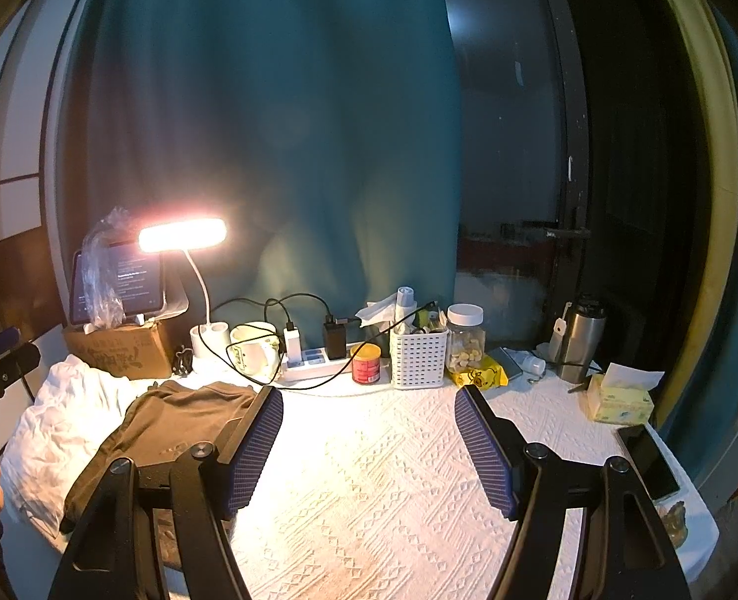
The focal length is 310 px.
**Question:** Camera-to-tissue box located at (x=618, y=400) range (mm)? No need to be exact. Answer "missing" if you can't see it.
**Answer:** Around 360 mm

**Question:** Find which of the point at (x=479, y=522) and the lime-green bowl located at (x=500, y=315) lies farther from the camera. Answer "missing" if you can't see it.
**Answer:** missing

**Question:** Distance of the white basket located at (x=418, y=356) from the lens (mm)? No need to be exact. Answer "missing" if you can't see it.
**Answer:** Around 518 mm

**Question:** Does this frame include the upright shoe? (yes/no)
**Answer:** No

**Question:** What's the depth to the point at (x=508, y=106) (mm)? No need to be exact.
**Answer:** Around 498 mm

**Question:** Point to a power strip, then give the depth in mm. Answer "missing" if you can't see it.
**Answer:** (x=318, y=366), 576 mm

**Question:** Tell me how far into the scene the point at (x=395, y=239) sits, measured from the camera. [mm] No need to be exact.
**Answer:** Around 513 mm

